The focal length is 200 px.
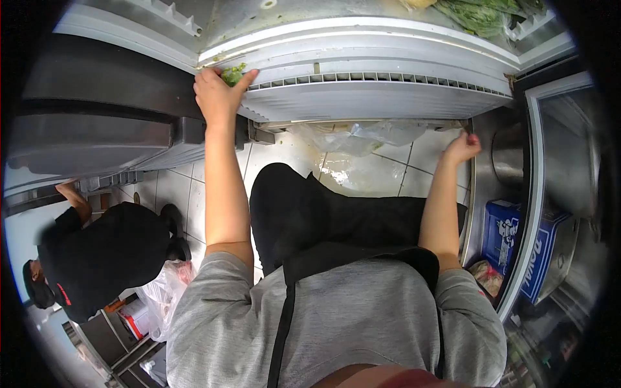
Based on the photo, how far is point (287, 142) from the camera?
73.7 cm

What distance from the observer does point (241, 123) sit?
52.3 cm

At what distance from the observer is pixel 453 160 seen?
0.328 m

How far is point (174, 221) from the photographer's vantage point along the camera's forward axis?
2.490 feet

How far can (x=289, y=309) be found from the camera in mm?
161

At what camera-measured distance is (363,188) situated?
0.707 metres

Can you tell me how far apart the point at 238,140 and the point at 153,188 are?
2.752ft

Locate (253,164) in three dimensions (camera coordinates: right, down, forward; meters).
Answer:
(-0.230, -0.130, 0.775)

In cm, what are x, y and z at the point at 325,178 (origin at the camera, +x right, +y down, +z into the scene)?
(5.8, -6.7, 72.8)

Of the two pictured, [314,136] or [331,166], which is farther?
[331,166]

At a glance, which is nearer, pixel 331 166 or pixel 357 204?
pixel 357 204

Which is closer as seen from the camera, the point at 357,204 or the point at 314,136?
the point at 357,204

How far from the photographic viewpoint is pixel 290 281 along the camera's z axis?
198 mm

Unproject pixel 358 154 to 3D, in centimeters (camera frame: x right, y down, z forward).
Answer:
(17.2, -15.2, 68.3)

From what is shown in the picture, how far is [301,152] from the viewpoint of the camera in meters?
0.733

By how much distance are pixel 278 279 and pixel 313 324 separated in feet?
0.248

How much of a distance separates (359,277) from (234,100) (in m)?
0.302

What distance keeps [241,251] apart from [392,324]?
235mm

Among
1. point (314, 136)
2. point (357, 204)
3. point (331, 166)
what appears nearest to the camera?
point (357, 204)

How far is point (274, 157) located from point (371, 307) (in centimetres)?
66.5

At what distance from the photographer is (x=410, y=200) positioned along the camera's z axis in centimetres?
50.4

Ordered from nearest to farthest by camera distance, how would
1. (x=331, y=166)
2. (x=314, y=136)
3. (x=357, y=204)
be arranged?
(x=357, y=204) → (x=314, y=136) → (x=331, y=166)

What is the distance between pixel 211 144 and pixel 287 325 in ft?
0.859
